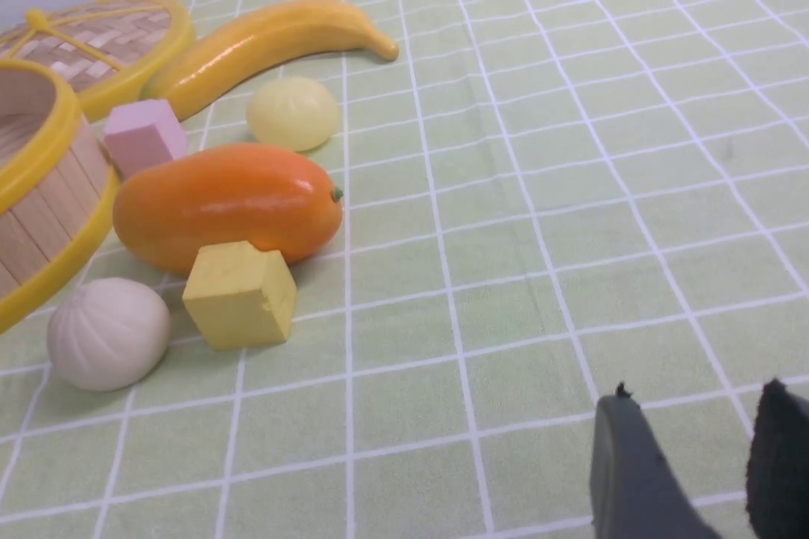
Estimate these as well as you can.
Measure the width of the yellow cube at (241, 285) from the image. Measure in centimeters. A rough figure will do.
5
Estimate the distance from the camera to the yellow cube at (241, 285). Measure in centimeters. A rough figure will do.
30
